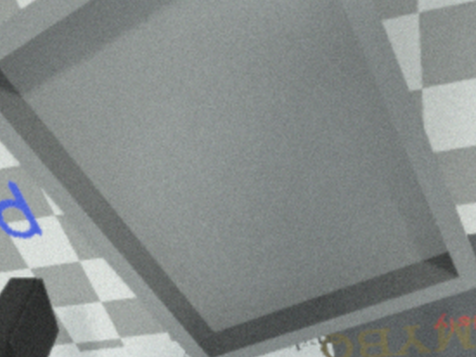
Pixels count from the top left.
State the distance between the gripper fingertips and the tray at (227,134). Report lengths in centimetres. Roughly is fine. 4cm
Going 3.8cm along the direction the fingers point: short of the spot at pixel (19,149) still? no
For the next grasp on the spot at pixel (19,149), shift left or shift right? left
